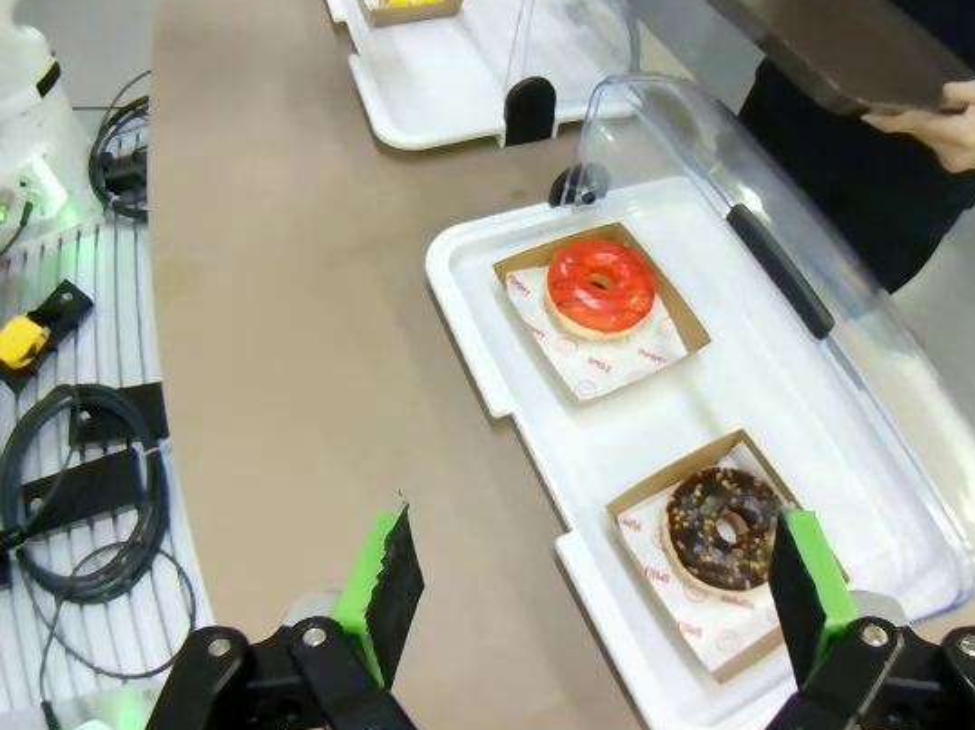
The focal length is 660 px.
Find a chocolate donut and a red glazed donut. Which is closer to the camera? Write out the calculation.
Chocolate donut: pixel (722, 557), depth ≈ 42.3 cm
Red glazed donut: pixel (602, 292), depth ≈ 52.7 cm
Compare the depths: 42.3 < 52.7
Closer to the camera: chocolate donut
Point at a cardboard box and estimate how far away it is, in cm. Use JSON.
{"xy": [381, 17], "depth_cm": 72.7}
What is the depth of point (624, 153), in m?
0.538
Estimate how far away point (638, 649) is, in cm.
39.2
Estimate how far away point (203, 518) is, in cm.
40.6
